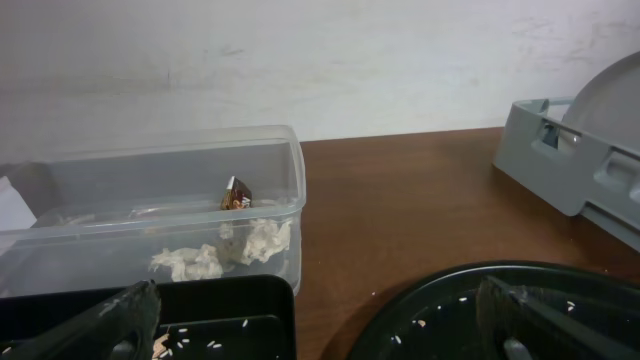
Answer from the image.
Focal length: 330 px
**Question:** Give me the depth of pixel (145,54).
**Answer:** 52.4 centimeters

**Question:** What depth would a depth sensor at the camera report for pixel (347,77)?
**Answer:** 59.1 centimeters

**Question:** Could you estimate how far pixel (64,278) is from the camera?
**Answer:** 27.7 centimeters

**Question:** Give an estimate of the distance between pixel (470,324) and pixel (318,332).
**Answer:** 13.1 centimeters

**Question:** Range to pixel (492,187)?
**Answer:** 47.9 centimeters

